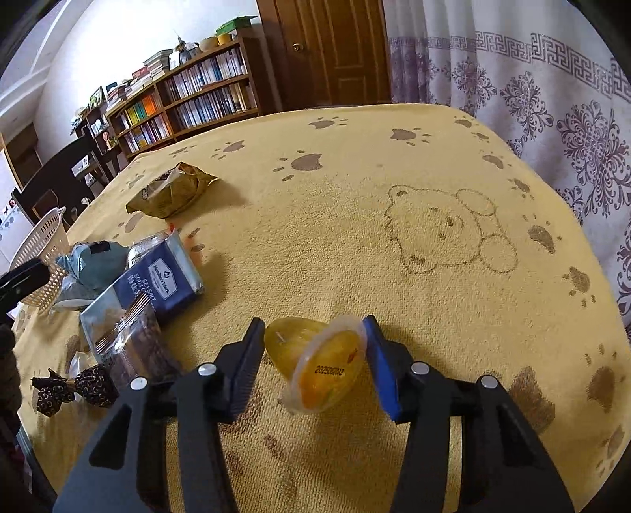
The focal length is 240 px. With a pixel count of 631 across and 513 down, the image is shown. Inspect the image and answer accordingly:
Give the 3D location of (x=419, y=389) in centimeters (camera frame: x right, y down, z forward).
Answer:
(3.5, 4.2, 6.5)

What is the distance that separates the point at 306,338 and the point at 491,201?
0.20 meters

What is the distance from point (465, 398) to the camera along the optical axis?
60mm

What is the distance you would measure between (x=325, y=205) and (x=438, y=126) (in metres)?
0.26

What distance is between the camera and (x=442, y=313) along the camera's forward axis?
0.12m

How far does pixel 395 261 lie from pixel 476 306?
0.197ft

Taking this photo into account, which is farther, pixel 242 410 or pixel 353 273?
pixel 353 273

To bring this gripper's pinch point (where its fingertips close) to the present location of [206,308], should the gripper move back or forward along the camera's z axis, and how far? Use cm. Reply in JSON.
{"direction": "forward", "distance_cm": 2.3}

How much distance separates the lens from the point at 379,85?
123.5 centimetres

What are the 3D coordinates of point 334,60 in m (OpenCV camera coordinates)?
(0.135, -1.279, 1.163)

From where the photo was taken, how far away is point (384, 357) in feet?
0.27

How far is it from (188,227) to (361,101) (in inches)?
62.54

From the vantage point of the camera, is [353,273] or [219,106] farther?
[219,106]

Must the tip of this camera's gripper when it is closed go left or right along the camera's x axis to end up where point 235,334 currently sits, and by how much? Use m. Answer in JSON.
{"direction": "left", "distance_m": 0.048}

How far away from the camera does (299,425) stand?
0.10 metres

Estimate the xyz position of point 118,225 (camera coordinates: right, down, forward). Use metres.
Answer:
(-0.291, -0.052, 0.272)

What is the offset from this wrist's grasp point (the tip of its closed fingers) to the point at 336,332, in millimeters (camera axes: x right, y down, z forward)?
(8, -8, -38)

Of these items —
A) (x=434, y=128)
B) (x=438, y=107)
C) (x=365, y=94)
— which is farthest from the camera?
(x=365, y=94)

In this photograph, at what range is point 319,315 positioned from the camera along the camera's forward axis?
13.6 cm

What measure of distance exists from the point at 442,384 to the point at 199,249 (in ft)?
0.65

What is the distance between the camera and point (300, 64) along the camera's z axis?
1221 millimetres

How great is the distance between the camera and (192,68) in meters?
1.14

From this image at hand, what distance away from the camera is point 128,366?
0.347 ft

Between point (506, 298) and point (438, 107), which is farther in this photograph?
point (438, 107)

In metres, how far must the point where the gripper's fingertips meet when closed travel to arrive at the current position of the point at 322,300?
0.02

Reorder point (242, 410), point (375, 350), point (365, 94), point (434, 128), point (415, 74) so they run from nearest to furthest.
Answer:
point (242, 410) → point (375, 350) → point (434, 128) → point (415, 74) → point (365, 94)
